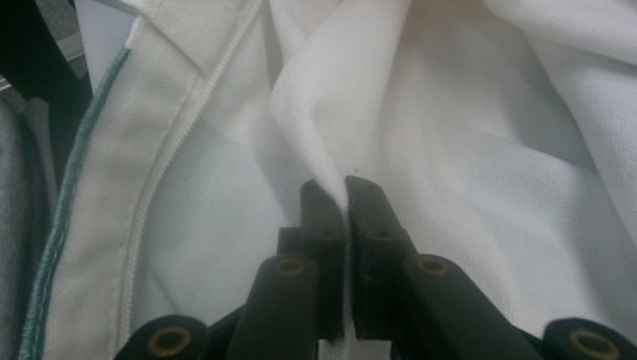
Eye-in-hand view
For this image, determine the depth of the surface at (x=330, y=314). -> Around 7.9 centimetres.
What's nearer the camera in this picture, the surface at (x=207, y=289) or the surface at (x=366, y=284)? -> The surface at (x=366, y=284), I think.
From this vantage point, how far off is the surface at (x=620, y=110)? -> About 13.6 centimetres from the camera.
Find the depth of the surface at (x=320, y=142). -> Roughly 11.2 centimetres.
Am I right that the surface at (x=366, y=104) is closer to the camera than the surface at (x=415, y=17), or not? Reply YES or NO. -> YES
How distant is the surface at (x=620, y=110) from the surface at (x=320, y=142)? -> Approximately 11.1 centimetres.
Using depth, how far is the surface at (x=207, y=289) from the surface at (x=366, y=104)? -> 9.4 centimetres or so.
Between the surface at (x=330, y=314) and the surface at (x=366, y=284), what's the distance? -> approx 1.1 centimetres
